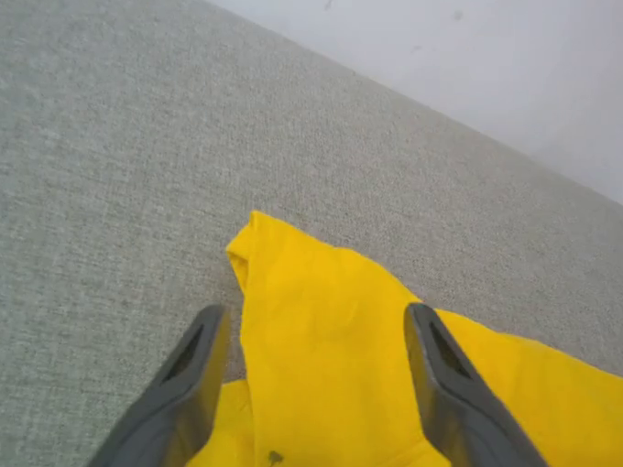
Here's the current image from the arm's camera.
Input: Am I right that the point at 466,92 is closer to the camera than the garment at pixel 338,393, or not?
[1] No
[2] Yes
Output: 1
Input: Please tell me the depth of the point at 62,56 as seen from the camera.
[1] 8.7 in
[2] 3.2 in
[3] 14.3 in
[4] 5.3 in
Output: 1
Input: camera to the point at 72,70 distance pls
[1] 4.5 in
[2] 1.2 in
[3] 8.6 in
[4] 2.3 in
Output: 3
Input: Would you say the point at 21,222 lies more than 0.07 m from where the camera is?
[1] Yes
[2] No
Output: 1
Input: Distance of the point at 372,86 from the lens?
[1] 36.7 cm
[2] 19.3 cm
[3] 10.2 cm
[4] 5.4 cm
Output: 1
